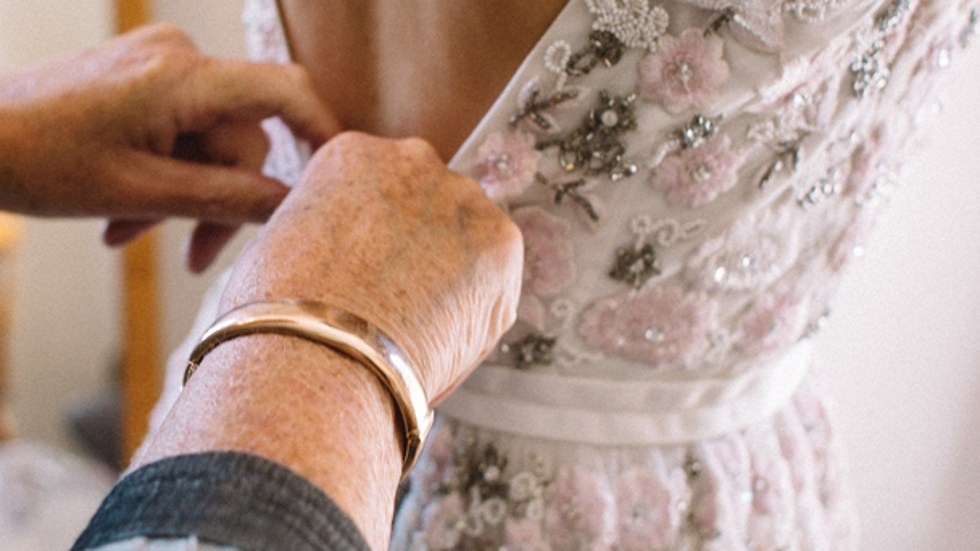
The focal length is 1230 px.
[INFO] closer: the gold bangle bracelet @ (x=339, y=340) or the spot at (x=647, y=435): gold bangle bracelet @ (x=339, y=340)
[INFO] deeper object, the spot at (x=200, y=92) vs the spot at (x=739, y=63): spot at (x=200, y=92)
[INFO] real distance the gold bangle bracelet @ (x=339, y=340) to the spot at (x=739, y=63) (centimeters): 21
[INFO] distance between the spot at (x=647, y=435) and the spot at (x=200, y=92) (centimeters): 26
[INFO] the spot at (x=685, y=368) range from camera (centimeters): 57
